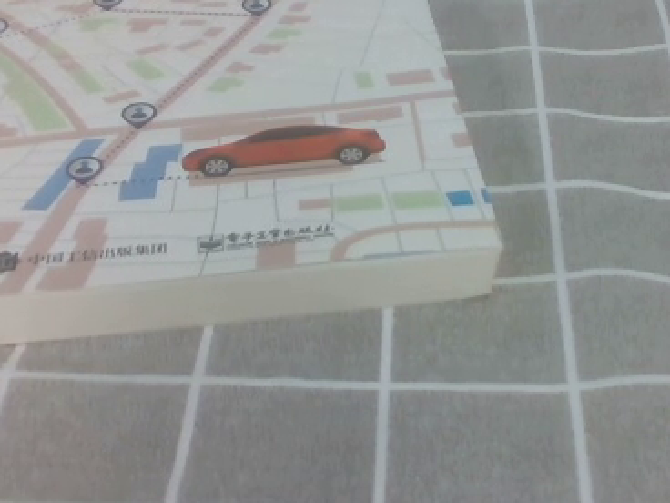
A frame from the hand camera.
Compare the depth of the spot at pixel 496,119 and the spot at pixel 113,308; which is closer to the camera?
the spot at pixel 113,308
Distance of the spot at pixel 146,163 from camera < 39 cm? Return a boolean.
true
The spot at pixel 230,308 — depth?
28.4 cm
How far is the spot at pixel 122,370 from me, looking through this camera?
27.8 cm
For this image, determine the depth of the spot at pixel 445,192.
29.0 cm
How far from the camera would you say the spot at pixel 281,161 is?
30.3 cm
